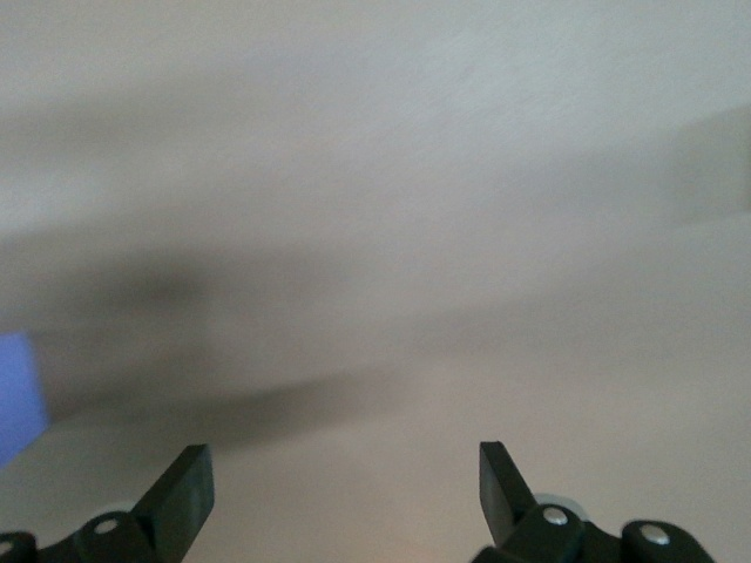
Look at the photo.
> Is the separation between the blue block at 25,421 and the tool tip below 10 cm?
No
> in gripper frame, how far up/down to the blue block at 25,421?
2.8 cm down
